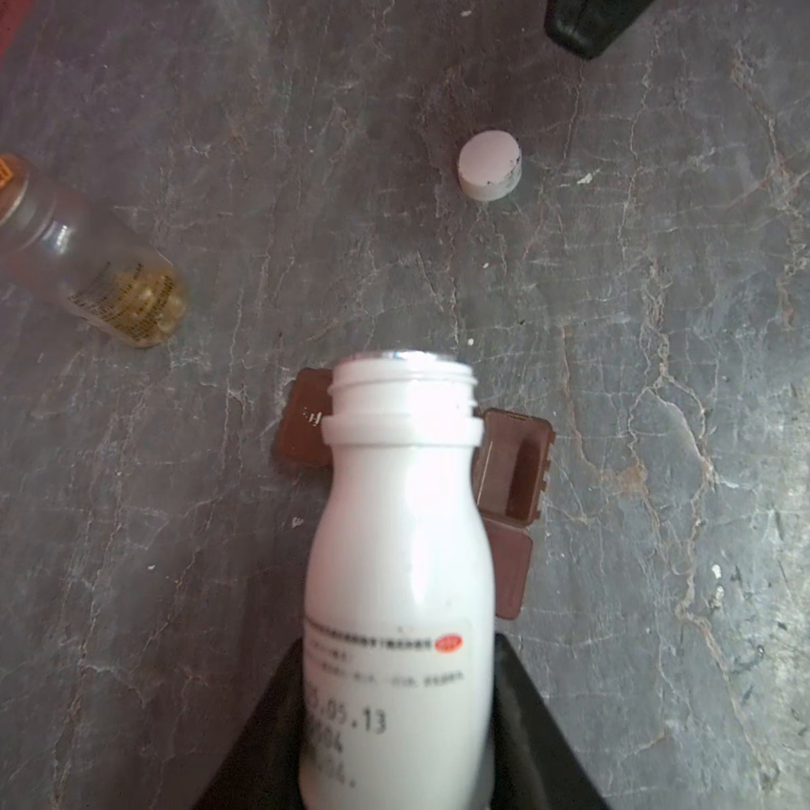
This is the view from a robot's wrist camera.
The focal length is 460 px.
From the gripper camera's point of view, where exactly is the white bottle? Please answer with x, y, z in mm using the axes x right, y up, z forward. (0, -23, 70)
